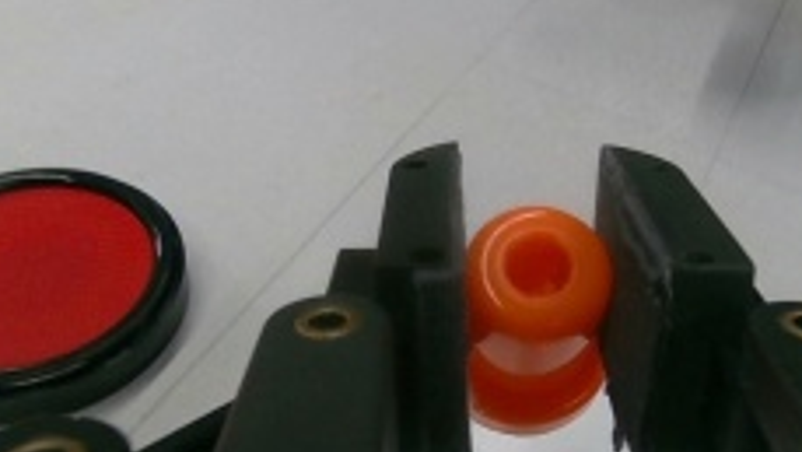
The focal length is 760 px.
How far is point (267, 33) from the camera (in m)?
0.269
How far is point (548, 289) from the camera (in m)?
0.096
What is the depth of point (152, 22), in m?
0.263
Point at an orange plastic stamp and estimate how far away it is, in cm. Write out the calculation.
Position in the image: (534, 257)
Edges: (539, 208), (539, 432)
Apparent size = 432 - 208 = 224 px
True size ≈ 3.0 cm
Distance = focal length · true size / apparent size = 760 · 3.0 / 224 = 10.2 cm
